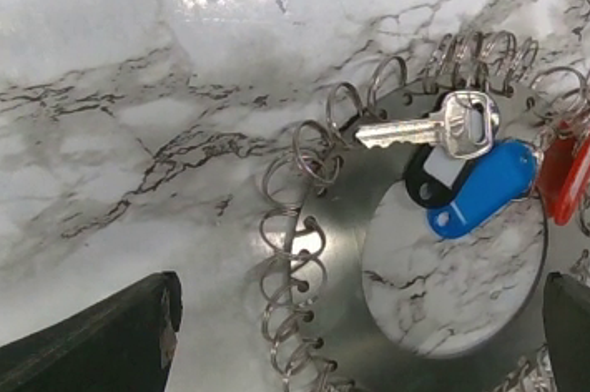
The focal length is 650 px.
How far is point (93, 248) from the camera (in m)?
0.198
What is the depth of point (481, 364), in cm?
27.4
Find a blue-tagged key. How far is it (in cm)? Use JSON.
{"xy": [502, 175], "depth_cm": 25.2}
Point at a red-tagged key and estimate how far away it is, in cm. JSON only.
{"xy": [569, 165], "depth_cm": 26.9}
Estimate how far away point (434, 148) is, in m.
0.239
